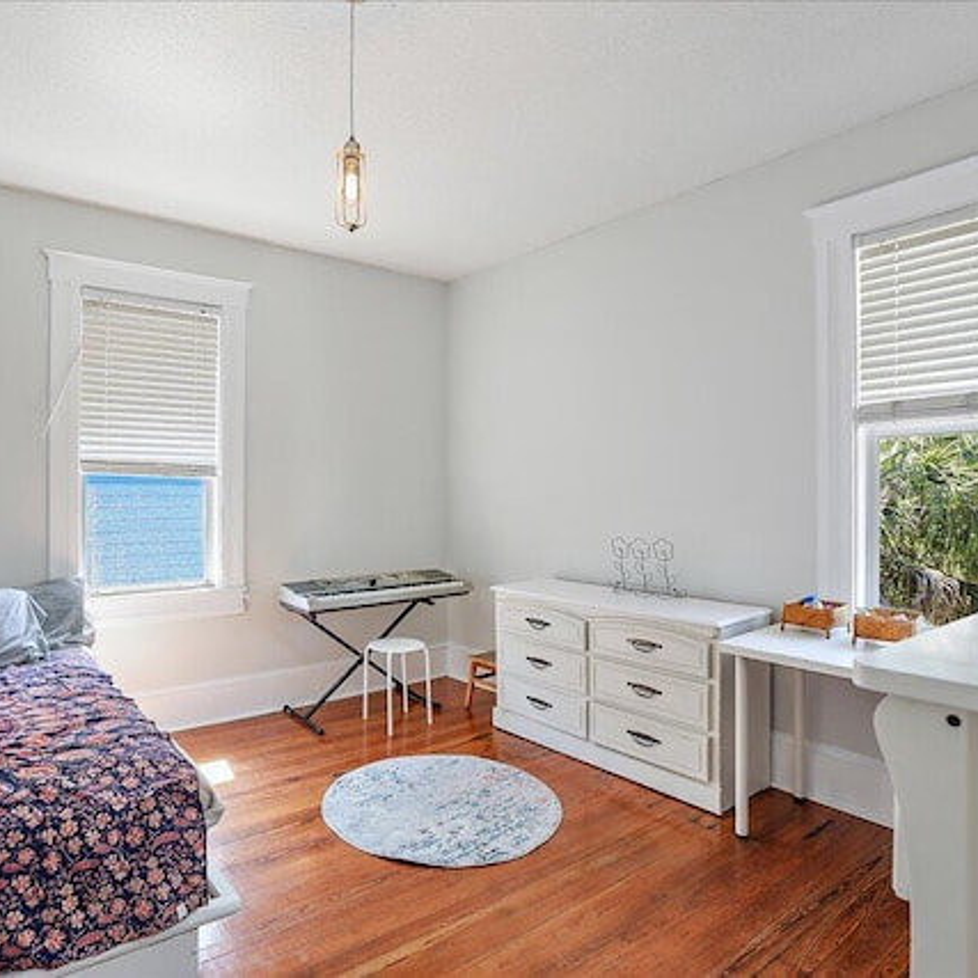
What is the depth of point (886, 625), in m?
2.451
